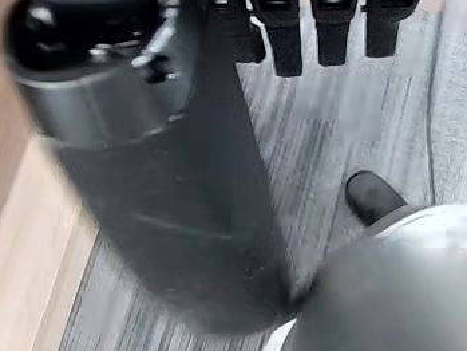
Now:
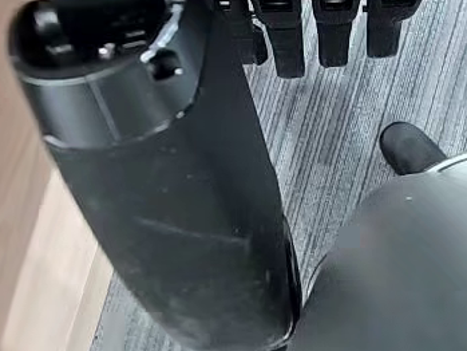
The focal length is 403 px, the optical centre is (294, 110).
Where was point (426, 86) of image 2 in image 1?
[386, 136]
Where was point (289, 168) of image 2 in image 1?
hidden
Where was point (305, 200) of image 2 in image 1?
hidden
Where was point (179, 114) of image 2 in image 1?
on the gripper
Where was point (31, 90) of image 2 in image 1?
on the gripper
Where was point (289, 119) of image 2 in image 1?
hidden
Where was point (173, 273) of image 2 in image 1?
on the gripper
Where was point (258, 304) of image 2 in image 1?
on the gripper
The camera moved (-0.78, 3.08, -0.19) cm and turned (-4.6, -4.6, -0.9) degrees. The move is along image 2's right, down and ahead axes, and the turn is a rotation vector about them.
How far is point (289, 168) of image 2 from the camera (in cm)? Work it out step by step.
In image 1: hidden, so can't triangulate
Depth ≈ 61.0 cm
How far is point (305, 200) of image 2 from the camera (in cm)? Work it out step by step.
In image 1: hidden, so can't triangulate
Depth ≈ 59.9 cm
